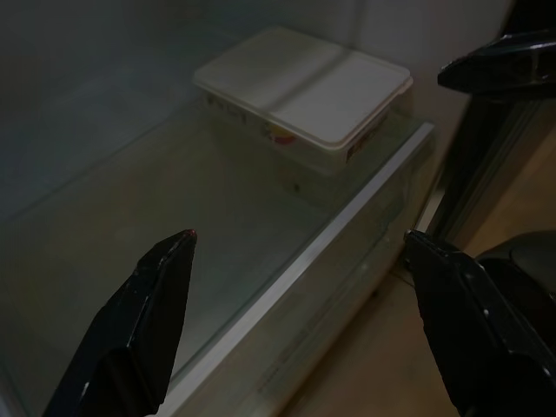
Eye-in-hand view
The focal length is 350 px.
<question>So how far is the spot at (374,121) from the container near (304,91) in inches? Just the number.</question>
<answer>3.0</answer>
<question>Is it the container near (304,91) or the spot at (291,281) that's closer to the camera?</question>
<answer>spot at (291,281)</answer>
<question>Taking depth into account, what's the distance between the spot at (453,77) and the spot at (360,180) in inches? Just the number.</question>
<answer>6.8</answer>
